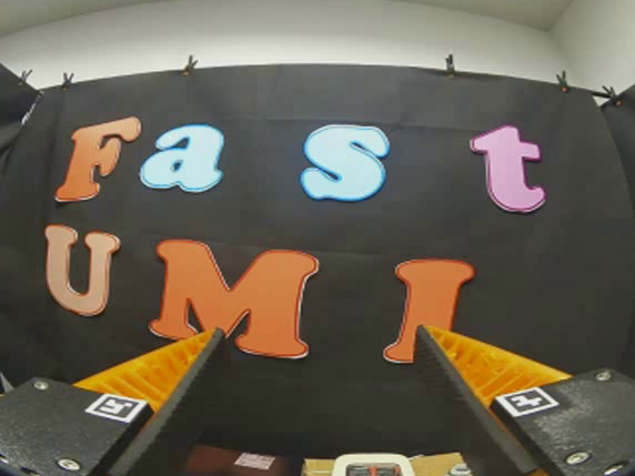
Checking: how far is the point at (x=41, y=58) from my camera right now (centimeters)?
The point at (x=41, y=58) sits about 197.5 cm away.
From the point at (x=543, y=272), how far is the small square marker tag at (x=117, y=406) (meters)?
Roughly 0.872 m in a straight line.
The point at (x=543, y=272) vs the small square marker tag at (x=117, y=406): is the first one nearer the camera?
No.
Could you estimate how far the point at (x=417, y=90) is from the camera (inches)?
About 35.0 in from the camera.
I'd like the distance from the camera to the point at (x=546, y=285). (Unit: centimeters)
The camera is 72.1 cm from the point at (x=546, y=285).
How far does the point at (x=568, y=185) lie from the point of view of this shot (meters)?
Looks like 0.786 m.
